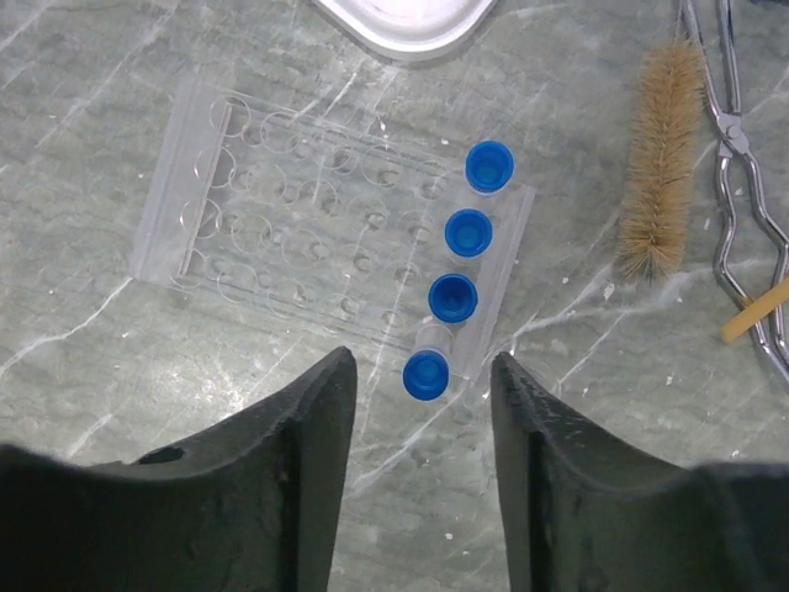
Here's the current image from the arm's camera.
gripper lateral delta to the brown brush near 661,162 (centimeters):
right by 9.0
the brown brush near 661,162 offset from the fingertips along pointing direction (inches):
3.7
